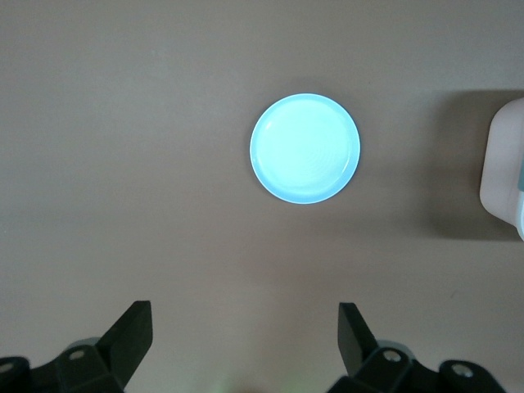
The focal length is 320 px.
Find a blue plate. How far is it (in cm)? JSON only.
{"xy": [304, 149], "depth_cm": 54.6}
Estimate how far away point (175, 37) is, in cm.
52.6
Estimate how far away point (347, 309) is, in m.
0.141
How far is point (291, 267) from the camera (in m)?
0.601
